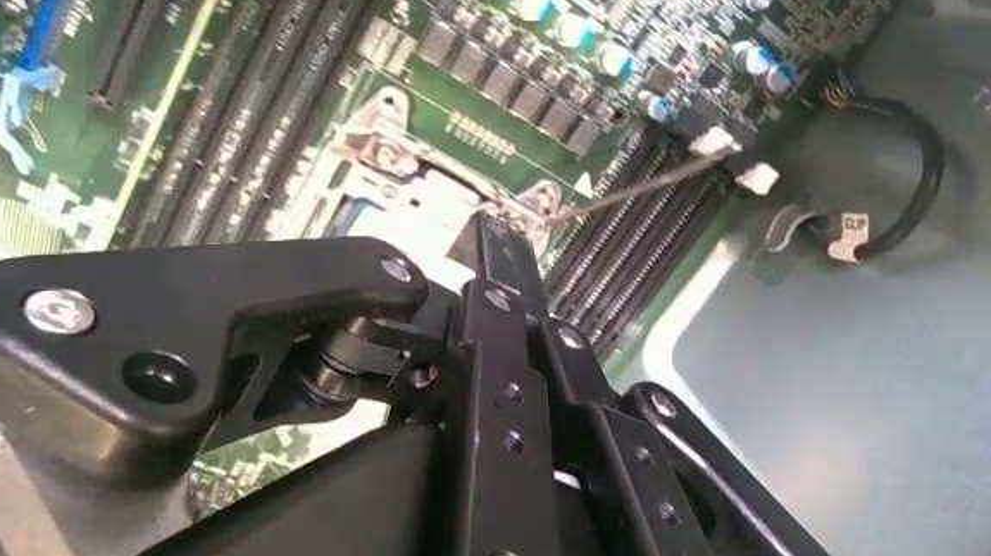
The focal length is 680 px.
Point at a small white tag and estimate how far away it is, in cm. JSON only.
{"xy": [853, 222], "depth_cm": 18.6}
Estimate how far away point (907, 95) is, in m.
0.189
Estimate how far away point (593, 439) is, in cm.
9.4
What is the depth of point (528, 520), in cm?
7.1
